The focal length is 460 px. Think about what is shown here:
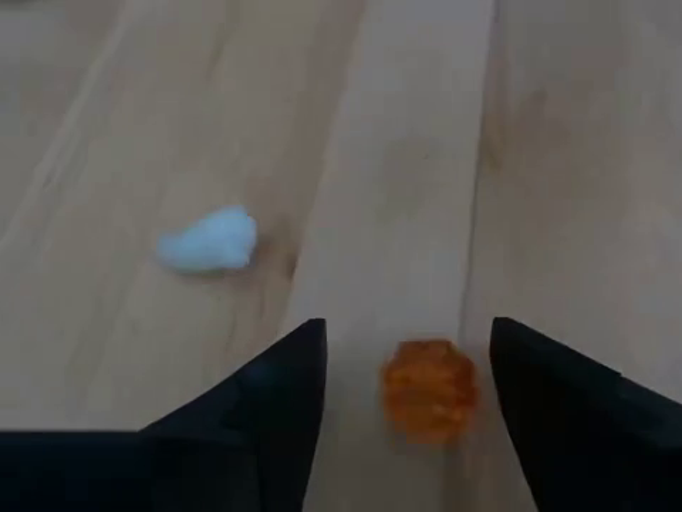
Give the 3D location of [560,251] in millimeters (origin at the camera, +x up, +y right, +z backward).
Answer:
(1, 60, -124)

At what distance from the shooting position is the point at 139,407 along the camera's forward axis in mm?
117

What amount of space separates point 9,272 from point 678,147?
0.199 meters

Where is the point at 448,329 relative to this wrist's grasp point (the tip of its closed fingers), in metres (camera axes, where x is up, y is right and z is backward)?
(0.000, 0.012, -0.010)

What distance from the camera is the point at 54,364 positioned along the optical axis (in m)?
0.123

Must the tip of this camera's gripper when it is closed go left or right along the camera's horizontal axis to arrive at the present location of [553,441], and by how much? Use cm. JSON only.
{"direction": "right", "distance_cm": 2.0}

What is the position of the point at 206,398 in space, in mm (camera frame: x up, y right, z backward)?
(-21, -20, -69)

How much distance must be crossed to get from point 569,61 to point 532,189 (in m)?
0.053

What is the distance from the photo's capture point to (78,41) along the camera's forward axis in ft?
0.560

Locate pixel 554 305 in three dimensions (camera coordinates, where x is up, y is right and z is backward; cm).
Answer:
(-1.3, 5.6, -11.8)

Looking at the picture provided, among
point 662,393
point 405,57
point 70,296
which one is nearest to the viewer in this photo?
point 662,393

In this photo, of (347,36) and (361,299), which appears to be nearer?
(361,299)

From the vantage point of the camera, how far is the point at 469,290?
0.122 meters

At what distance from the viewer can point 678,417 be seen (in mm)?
60

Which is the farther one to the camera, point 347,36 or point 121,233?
point 347,36

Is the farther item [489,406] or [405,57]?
[405,57]

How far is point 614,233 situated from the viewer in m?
0.125

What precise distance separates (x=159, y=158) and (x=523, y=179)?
111mm

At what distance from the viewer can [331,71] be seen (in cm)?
15.6

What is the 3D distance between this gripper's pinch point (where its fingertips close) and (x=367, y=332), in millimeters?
14

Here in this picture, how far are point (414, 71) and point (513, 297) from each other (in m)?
0.082

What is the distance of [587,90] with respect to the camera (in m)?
0.145

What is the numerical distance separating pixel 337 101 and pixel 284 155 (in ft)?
0.085

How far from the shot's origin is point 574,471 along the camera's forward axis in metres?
0.070

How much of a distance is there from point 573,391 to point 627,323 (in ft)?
0.193

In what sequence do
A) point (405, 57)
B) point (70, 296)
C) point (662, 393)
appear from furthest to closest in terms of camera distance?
1. point (405, 57)
2. point (70, 296)
3. point (662, 393)

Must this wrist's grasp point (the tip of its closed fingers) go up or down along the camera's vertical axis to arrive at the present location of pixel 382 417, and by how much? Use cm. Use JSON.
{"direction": "down", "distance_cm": 1.9}
